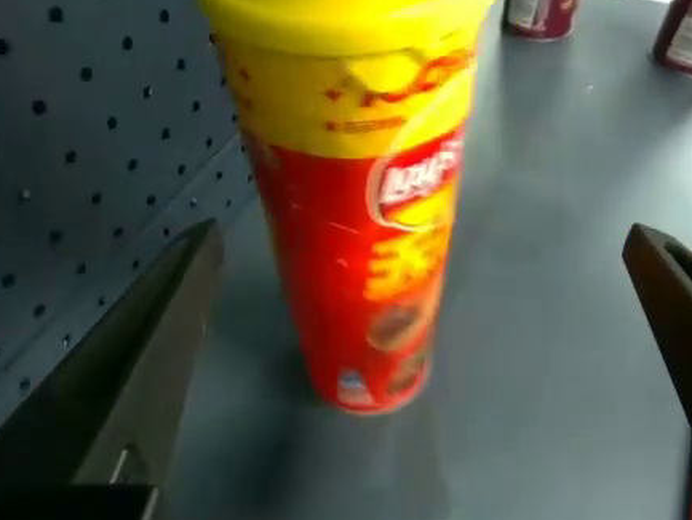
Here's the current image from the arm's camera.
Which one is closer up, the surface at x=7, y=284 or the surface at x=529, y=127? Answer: the surface at x=7, y=284
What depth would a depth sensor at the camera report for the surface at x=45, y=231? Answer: 0.242 metres
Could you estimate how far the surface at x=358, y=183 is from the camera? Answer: 0.143 metres
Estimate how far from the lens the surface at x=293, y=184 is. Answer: 0.151 metres
